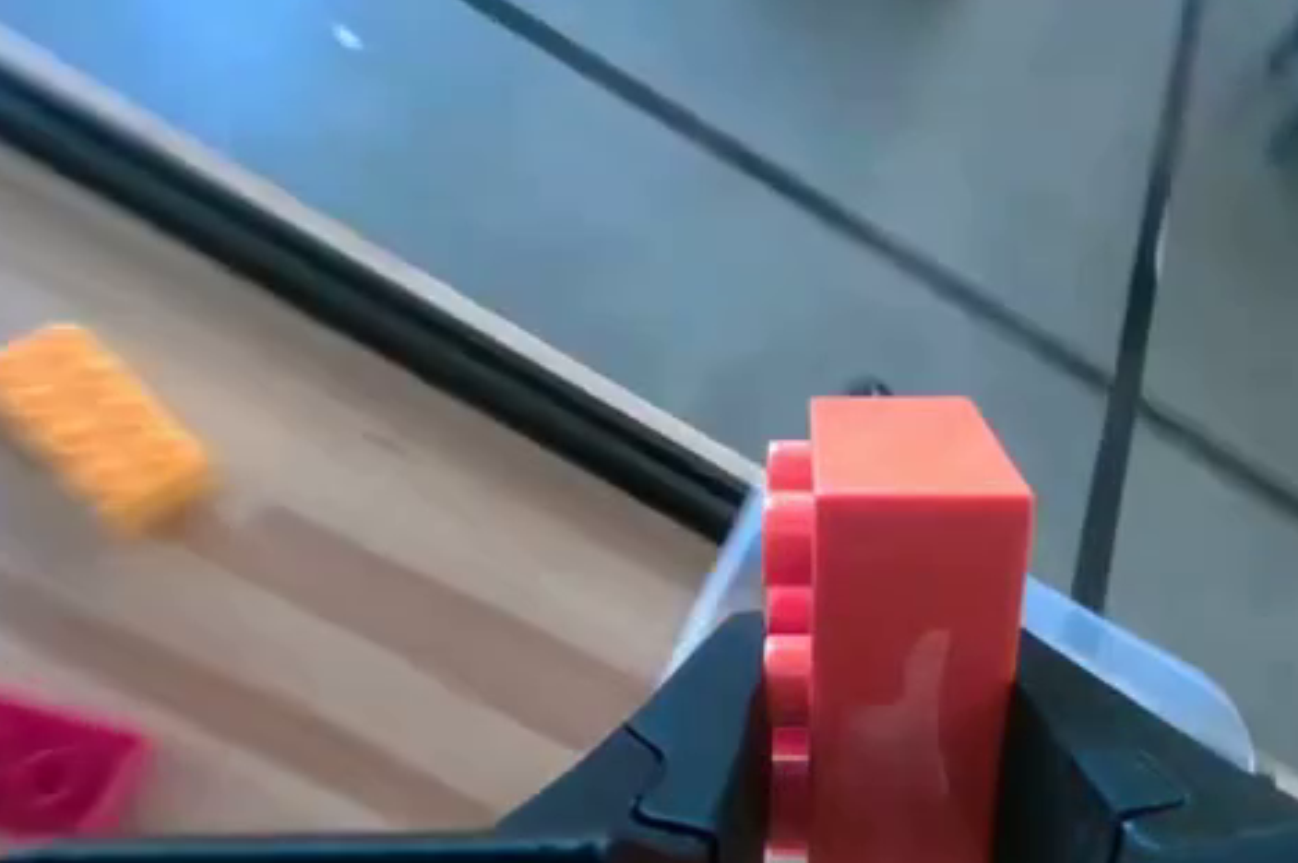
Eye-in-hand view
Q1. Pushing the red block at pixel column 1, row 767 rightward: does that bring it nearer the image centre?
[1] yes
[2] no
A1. 1

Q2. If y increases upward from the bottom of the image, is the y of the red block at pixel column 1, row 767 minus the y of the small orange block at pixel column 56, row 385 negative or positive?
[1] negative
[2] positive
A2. 1

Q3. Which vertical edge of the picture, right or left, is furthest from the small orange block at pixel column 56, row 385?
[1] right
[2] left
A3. 1

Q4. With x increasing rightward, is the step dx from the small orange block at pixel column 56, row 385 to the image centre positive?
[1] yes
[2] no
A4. 1

